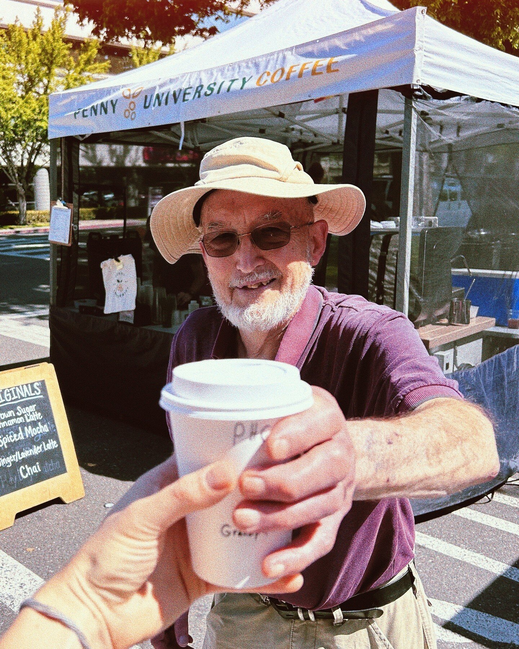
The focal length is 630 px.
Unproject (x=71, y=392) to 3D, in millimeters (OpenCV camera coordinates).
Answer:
(-1985, 716, 6625)

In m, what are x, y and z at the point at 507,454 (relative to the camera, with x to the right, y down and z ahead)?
(1.83, 0.96, 4.65)

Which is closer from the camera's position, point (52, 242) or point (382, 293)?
point (382, 293)

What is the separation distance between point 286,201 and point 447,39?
8.43 feet

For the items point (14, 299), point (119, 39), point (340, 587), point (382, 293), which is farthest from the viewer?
point (119, 39)

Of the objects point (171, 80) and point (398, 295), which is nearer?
point (398, 295)

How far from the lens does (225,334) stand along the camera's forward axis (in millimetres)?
1814

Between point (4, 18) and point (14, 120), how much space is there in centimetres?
899

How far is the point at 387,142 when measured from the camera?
26.3 ft

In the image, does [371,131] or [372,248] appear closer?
[371,131]

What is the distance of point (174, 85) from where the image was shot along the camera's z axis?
492 centimetres

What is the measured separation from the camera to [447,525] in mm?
4234

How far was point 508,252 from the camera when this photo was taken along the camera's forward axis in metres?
4.75

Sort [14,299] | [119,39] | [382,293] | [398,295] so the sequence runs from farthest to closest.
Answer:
1. [119,39]
2. [14,299]
3. [382,293]
4. [398,295]

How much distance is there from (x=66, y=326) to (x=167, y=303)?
127 cm

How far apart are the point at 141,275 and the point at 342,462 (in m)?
6.13

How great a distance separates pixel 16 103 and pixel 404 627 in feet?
78.7

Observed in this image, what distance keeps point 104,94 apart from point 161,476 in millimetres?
5237

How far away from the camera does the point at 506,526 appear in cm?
420

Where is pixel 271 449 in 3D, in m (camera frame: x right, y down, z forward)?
(0.02, 0.15, 0.77)

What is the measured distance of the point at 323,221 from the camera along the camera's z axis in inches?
77.2

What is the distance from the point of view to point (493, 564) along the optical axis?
374 cm

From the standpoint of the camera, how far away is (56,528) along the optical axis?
4117 millimetres
